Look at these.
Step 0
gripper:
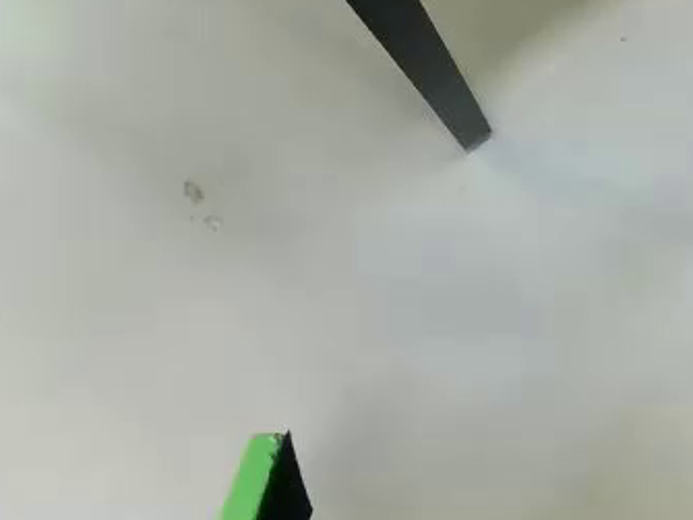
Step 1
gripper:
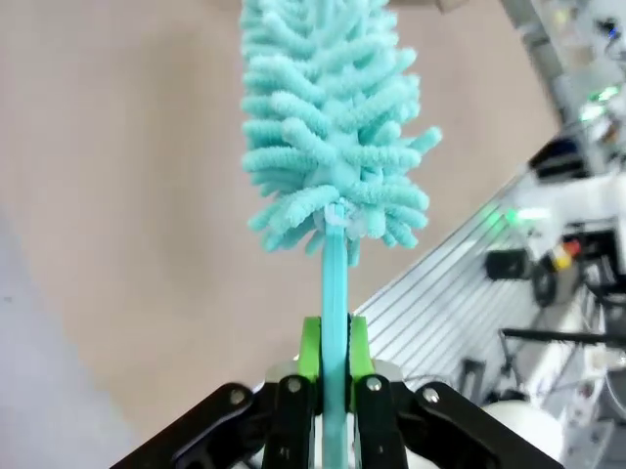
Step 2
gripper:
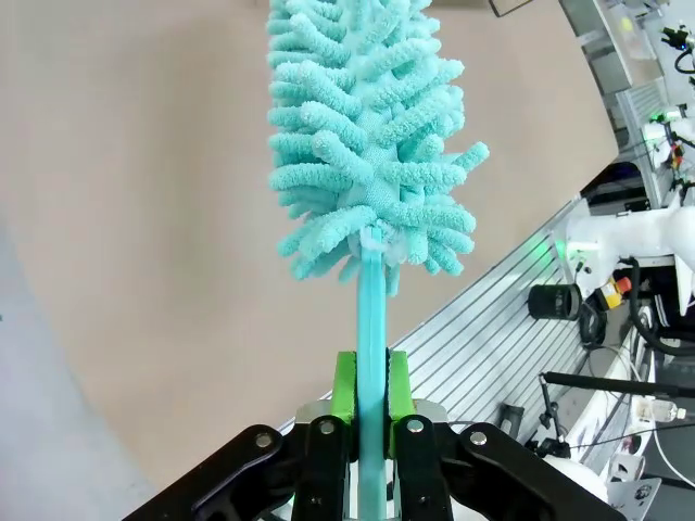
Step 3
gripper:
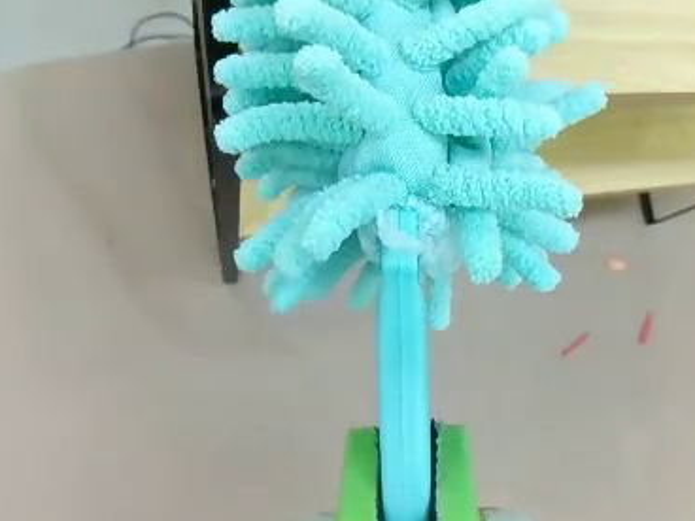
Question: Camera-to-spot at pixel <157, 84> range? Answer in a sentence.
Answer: Along the camera's viewing axis, the spot at pixel <157, 84> is 22.2 inches out.

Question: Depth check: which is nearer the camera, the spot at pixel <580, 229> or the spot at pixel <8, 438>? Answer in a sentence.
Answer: Out of the spot at pixel <580, 229> and the spot at pixel <8, 438>, closest to the camera is the spot at pixel <8, 438>.

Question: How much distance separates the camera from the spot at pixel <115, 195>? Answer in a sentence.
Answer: The spot at pixel <115, 195> is at a depth of 21.4 inches.

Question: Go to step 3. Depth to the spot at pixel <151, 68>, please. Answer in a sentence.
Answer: The photo places the spot at pixel <151, 68> at a depth of 22.3 inches.

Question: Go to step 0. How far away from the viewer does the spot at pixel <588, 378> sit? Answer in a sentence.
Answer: The estimated depth of the spot at pixel <588, 378> from the camera is 8.8 inches.

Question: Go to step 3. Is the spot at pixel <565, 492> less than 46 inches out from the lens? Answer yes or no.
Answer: Yes

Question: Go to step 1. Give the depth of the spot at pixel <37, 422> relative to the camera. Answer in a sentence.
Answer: The photo places the spot at pixel <37, 422> at a depth of 10.2 inches.

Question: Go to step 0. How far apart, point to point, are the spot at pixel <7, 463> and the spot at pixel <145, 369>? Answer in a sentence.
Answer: The distance separating the spot at pixel <7, 463> and the spot at pixel <145, 369> is roughly 3.4 inches.

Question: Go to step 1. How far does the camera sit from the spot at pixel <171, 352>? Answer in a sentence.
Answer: The spot at pixel <171, 352> appears at a camera distance of 13.1 inches.

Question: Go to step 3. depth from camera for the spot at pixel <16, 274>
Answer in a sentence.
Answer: From the lens, the spot at pixel <16, 274> is about 20.5 inches away.

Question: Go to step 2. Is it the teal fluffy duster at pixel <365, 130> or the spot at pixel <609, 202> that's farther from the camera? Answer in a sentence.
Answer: Looking at the teal fluffy duster at pixel <365, 130> and the spot at pixel <609, 202>, the one further back is the spot at pixel <609, 202>.

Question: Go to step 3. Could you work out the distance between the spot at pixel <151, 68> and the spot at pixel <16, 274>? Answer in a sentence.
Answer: A straight line from the spot at pixel <151, 68> to the spot at pixel <16, 274> would be 8.3 inches long.

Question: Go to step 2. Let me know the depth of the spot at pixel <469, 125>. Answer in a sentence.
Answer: The spot at pixel <469, 125> is at a depth of 21.2 inches.

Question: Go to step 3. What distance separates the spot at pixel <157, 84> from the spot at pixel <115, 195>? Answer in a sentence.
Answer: The direct distance between the spot at pixel <157, 84> and the spot at pixel <115, 195> works out to 4.1 inches.

